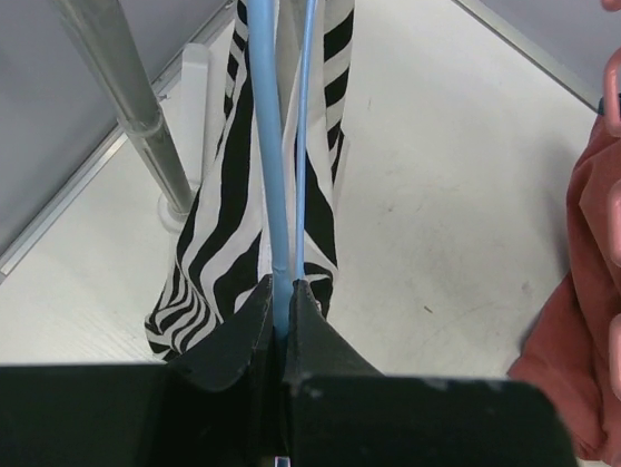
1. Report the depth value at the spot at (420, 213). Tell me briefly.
The distance between the lens and the spot at (420, 213) is 0.527 m.
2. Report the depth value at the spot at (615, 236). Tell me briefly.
The distance between the lens and the spot at (615, 236) is 0.429 m.
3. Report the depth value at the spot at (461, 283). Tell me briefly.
The distance between the lens and the spot at (461, 283) is 0.521 m.
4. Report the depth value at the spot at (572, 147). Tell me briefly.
The distance between the lens and the spot at (572, 147) is 0.574 m.
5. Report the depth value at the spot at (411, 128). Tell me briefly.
The distance between the lens and the spot at (411, 128) is 0.543 m.
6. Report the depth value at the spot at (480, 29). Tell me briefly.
The distance between the lens and the spot at (480, 29) is 0.580 m.
